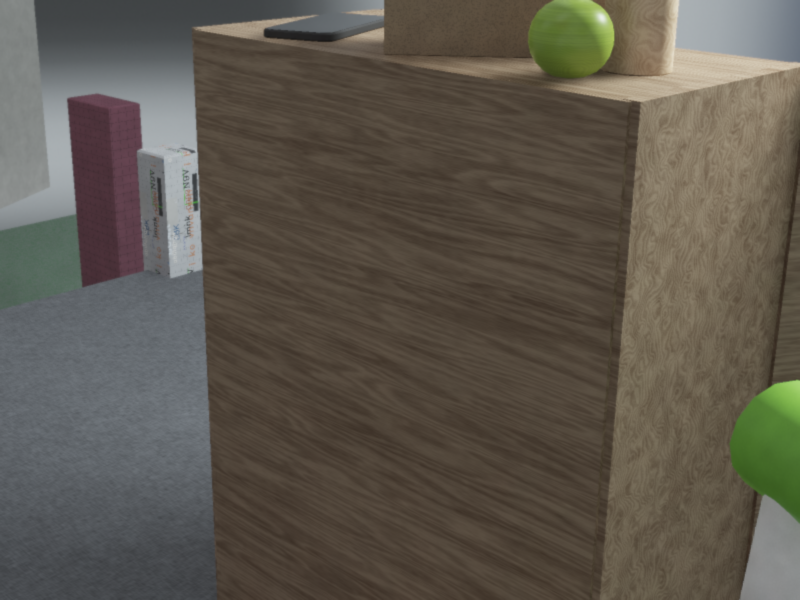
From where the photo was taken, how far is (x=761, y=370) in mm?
1063

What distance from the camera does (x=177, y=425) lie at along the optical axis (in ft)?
5.92

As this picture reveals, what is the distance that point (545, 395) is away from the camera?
0.94 m

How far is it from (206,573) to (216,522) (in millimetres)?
138

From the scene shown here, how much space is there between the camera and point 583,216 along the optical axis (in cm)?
87.0

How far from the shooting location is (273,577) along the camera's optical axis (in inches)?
49.90

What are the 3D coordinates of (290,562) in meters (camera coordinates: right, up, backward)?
(-0.113, -0.270, -1.239)

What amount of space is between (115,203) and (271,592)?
2642mm

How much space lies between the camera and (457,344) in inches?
39.06

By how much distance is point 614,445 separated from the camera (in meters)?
0.91

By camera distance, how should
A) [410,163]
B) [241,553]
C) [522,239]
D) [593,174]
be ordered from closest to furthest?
[593,174] < [522,239] < [410,163] < [241,553]

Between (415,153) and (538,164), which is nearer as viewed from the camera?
(538,164)

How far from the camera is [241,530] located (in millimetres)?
1290

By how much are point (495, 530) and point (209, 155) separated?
0.46 m

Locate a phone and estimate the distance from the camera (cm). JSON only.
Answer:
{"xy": [325, 27], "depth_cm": 110.4}

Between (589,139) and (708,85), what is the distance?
10.8 centimetres

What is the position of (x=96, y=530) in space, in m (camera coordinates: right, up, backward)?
(-0.383, -0.291, -1.518)

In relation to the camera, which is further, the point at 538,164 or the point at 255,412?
the point at 255,412
